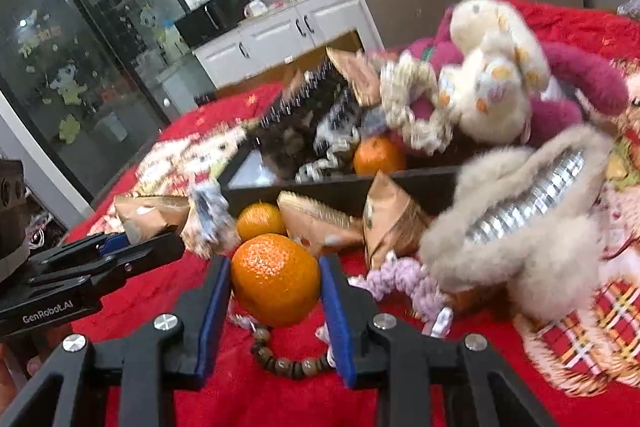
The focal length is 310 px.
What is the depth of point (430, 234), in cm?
11.7
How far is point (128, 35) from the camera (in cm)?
178.2
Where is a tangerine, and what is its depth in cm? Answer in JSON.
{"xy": [277, 277], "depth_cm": 10.5}
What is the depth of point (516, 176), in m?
0.114
